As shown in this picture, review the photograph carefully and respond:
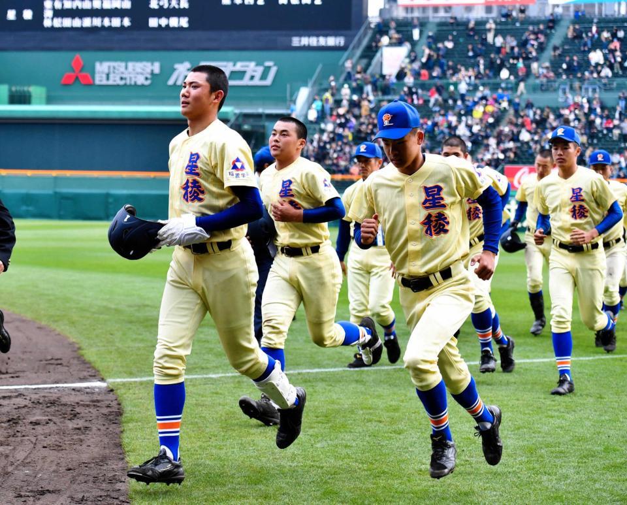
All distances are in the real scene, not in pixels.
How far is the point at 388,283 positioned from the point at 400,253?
3.78 metres

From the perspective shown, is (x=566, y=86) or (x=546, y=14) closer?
(x=566, y=86)

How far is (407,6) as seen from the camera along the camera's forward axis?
48.0 meters

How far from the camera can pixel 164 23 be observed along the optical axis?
4512 centimetres

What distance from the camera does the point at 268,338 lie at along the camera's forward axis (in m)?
6.44

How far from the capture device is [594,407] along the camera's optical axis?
22.2 feet

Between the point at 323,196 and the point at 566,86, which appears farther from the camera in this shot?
the point at 566,86

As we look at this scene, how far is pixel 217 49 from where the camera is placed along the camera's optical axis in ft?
154

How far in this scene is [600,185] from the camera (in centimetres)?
793

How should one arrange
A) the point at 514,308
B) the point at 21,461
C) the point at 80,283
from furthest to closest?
the point at 80,283, the point at 514,308, the point at 21,461

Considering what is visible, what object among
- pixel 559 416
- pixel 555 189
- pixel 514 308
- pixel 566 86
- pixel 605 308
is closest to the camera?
pixel 559 416

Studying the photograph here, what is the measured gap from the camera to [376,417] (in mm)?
6398

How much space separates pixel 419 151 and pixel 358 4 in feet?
134

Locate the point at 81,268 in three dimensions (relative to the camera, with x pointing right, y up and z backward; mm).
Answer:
(-4970, -336, -18922)

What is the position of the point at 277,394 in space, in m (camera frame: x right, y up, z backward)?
(-0.22, -0.87, -5.41)

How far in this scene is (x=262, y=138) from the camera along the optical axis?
146ft

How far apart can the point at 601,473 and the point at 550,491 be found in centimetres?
50

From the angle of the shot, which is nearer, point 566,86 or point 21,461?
point 21,461

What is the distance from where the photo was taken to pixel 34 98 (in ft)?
164

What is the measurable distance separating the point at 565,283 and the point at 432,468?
363 centimetres

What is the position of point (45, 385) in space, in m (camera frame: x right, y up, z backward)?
(-2.28, -1.13, -7.51)

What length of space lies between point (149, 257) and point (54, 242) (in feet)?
16.1

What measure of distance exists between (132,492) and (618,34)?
138 feet
